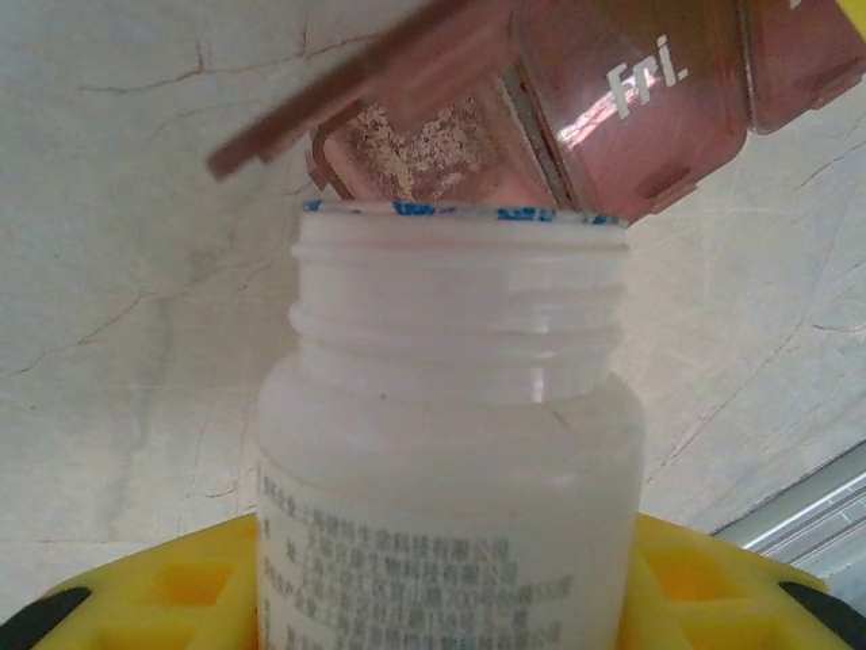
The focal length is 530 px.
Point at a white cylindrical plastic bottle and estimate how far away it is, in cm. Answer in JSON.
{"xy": [447, 447], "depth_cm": 5.5}
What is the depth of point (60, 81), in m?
0.072
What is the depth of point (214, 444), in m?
0.114
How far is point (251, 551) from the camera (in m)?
0.077
